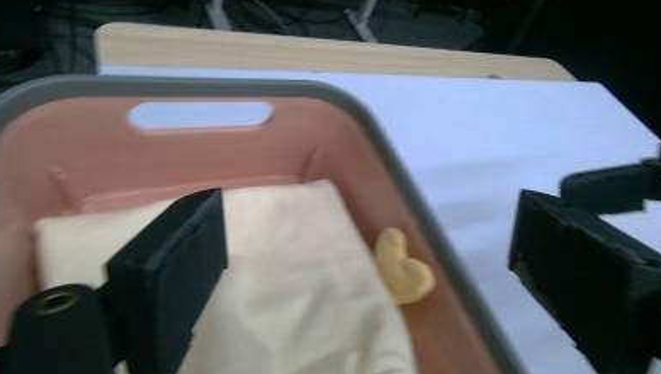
Give a pixel on a slot handle, and its distance along the optical axis in cm.
(201, 114), 31.5cm
What's the distance to the surface at (632, 366) from the camera position? (in cm) Tell me briefly.
Measured from the camera, the surface at (632, 366) is 6.5cm away.
